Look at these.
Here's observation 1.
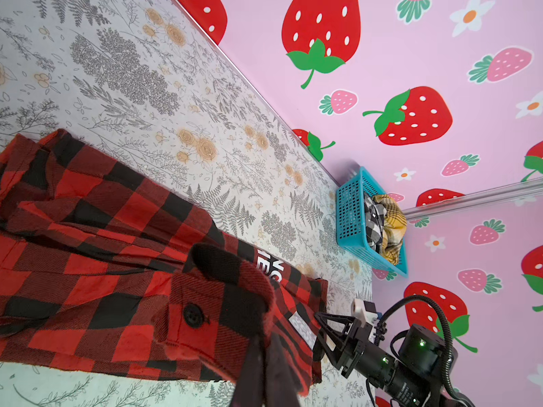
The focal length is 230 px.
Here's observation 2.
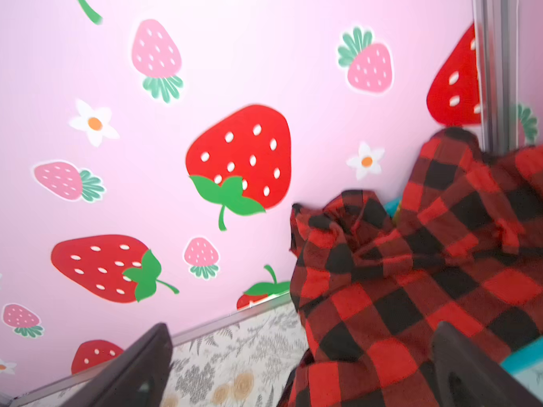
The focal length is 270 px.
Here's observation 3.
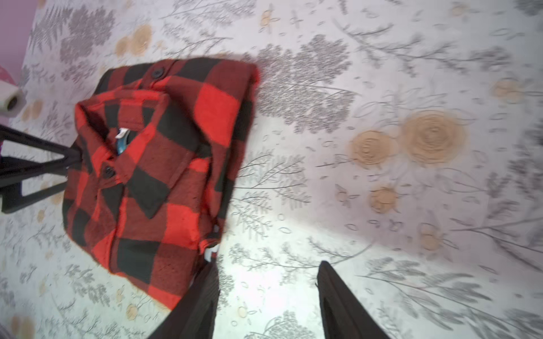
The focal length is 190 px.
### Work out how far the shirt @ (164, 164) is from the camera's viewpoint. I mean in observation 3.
0.163 metres from the camera.

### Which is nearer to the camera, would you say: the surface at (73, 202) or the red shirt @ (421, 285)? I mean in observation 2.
It looks like the red shirt @ (421, 285) is nearer.

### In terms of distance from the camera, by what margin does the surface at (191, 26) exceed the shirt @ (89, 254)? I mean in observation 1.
I'd say 0.227 metres.

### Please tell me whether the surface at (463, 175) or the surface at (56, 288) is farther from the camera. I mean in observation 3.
That's the surface at (56, 288).

